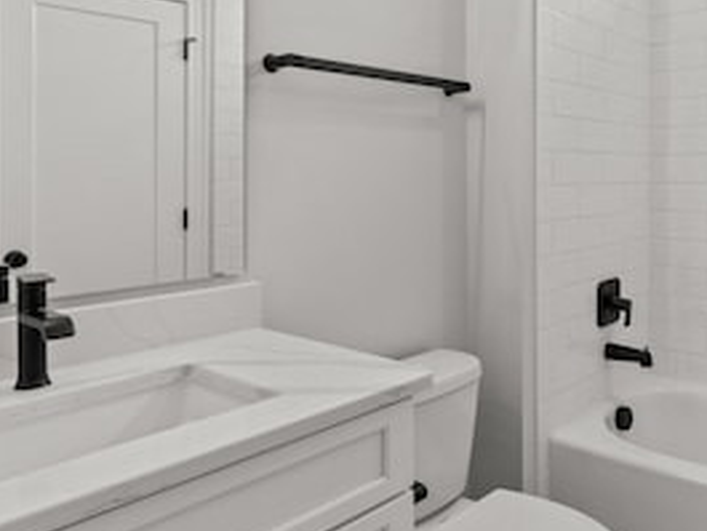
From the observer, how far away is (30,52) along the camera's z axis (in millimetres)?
1344

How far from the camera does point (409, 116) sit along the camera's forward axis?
1.99 meters

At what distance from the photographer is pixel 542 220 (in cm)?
204

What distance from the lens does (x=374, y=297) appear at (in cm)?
195

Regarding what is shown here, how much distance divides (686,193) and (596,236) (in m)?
0.49

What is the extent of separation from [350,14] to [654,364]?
1.77m

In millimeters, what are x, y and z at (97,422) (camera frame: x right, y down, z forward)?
(-386, 241, 1306)

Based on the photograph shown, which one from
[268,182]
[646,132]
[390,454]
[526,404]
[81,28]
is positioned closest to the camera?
[390,454]

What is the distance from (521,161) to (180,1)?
1015mm

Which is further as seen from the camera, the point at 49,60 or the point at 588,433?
the point at 588,433

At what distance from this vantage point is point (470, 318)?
219 centimetres

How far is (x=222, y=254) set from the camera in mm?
1624

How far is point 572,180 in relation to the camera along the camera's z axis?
7.03 ft

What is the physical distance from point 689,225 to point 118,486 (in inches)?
87.1

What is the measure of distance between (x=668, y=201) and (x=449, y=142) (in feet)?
3.32

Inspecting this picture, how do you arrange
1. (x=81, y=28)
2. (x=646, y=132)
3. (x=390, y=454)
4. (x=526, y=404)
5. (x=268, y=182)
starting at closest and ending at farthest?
(x=390, y=454) < (x=81, y=28) < (x=268, y=182) < (x=526, y=404) < (x=646, y=132)

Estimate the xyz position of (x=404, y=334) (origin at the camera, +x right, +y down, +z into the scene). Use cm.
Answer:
(16, 19, 202)

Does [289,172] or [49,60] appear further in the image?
[289,172]

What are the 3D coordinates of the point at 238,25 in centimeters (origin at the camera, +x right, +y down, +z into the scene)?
(-24, -53, 157)

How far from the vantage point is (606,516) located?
2.02m

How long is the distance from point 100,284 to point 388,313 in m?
0.76

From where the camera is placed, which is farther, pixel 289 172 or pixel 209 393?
pixel 289 172

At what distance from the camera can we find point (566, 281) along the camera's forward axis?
2.16m
